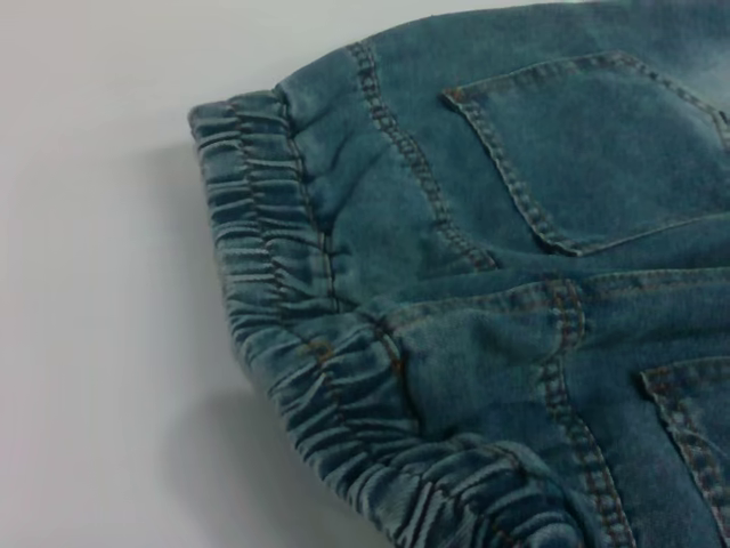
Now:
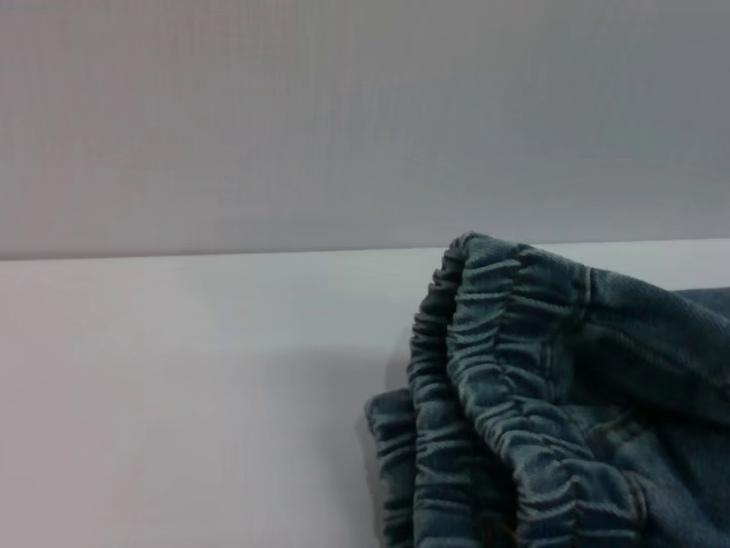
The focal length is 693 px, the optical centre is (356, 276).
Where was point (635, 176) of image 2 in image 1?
out of view
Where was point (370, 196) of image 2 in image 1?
out of view
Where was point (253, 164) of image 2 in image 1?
out of view
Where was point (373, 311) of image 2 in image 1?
[230, 34]
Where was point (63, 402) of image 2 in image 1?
out of view
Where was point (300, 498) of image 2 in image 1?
[175, 171]
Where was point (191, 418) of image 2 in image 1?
[79, 122]
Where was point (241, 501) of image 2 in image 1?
[127, 175]
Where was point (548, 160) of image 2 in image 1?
out of view
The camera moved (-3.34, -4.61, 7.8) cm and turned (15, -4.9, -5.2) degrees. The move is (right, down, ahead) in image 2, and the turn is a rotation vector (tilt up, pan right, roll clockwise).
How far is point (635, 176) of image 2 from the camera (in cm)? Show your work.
Match in image 1: out of view, so can't triangulate
Estimated depth ≈ 33.0 cm
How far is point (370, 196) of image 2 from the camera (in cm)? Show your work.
Match in image 1: out of view, so can't triangulate
Estimated depth ≈ 31.7 cm
